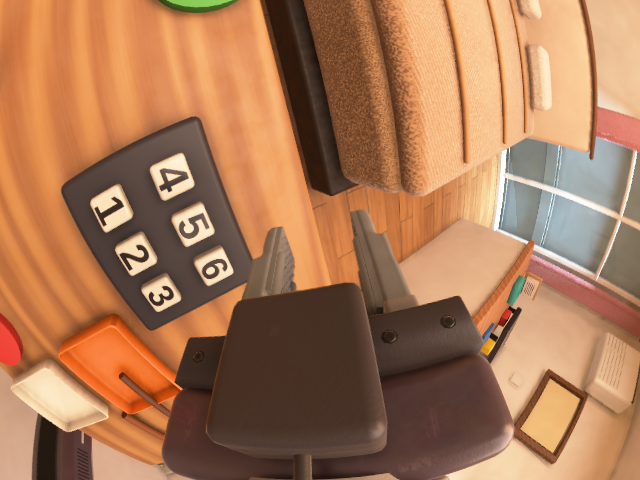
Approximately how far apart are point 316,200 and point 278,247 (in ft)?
3.606

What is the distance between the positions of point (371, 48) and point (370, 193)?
88.8 cm

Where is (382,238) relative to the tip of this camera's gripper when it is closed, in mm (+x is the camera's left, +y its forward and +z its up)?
(-29, -40, -1)

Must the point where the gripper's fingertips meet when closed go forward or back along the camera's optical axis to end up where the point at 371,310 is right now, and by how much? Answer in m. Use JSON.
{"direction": "back", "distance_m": 0.070}

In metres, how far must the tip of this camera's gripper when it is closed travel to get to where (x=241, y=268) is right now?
0.143

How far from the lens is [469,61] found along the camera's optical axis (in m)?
0.630

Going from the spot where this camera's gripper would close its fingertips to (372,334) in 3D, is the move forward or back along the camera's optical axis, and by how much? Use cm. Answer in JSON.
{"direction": "back", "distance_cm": 9.2}

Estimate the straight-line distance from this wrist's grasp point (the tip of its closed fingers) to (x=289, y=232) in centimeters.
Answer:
16.8

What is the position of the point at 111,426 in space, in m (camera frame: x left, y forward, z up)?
(0.387, 0.255, -0.347)

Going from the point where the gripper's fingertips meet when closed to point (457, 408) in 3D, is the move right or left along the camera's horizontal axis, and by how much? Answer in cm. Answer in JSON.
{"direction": "right", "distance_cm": 3.0}

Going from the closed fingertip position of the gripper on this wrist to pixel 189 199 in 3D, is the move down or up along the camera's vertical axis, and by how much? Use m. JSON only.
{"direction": "up", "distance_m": 0.036}

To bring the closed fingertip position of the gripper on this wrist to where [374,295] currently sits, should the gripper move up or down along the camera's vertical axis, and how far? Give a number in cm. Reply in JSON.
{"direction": "down", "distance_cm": 2.3}

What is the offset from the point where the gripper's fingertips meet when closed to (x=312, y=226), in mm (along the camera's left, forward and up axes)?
(11, 178, 16)

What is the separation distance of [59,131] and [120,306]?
21.1 centimetres

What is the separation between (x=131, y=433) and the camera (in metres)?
0.282

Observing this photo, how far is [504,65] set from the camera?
77.2cm

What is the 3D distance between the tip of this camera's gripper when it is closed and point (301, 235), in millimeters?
176

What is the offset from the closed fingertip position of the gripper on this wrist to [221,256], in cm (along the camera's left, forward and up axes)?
(9.9, 7.9, -1.8)

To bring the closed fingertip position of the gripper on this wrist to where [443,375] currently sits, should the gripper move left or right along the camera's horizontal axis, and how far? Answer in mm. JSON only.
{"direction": "right", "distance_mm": 29}

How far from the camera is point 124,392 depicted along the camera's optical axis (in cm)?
25.5
